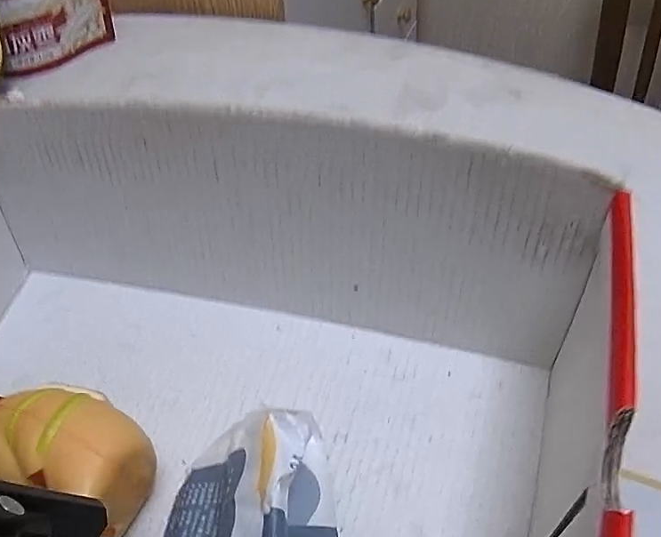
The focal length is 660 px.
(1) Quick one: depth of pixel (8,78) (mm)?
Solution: ~496 mm
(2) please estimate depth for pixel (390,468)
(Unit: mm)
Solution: ~259 mm
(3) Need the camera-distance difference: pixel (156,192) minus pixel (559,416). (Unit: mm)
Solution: ~38 mm
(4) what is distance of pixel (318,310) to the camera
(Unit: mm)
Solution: ~306 mm
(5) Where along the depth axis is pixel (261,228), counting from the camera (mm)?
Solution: ~280 mm
